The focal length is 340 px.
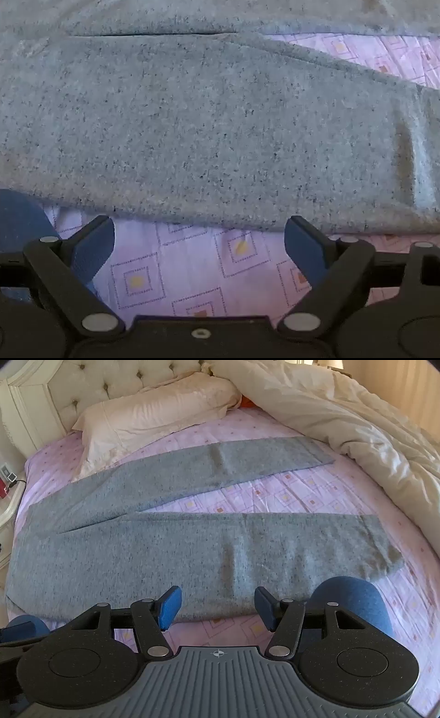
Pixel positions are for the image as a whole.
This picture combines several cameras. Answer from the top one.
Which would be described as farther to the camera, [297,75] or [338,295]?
[297,75]

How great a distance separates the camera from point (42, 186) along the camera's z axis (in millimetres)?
290

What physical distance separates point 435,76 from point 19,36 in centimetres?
54.2

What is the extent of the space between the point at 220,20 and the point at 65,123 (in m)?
0.207

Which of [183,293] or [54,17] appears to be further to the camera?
[54,17]

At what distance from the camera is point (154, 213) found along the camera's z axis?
0.289 metres

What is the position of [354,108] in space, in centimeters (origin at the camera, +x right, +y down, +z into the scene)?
(14.4, -7.2, 34.1)

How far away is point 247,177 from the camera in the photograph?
0.308 meters

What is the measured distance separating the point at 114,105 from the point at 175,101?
0.062 m

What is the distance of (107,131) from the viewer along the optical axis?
32.0cm

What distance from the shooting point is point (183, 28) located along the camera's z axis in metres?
0.363

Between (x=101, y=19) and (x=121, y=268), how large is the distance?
0.924ft

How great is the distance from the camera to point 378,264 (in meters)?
0.091

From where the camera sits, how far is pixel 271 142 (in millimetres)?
322

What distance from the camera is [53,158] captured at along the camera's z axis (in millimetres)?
304

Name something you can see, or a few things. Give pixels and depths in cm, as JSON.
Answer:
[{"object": "pink bedsheet", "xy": [181, 270], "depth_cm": 27.8}]

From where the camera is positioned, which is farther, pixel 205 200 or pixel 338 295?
pixel 205 200

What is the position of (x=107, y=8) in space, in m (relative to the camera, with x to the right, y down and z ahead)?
(-0.137, -0.208, 0.368)
